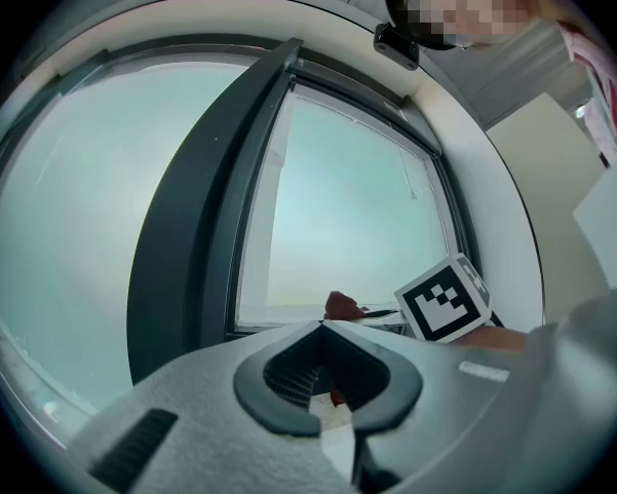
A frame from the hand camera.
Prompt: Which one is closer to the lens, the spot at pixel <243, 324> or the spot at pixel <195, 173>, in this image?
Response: spot at pixel <195, 173>

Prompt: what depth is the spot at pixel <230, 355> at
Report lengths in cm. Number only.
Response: 6.2

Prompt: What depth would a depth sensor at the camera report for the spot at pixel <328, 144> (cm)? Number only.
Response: 42.9

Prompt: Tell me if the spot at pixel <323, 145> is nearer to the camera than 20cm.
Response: nope

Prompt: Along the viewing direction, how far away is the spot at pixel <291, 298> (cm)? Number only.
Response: 28.9

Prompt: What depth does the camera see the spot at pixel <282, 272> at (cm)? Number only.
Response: 29.6

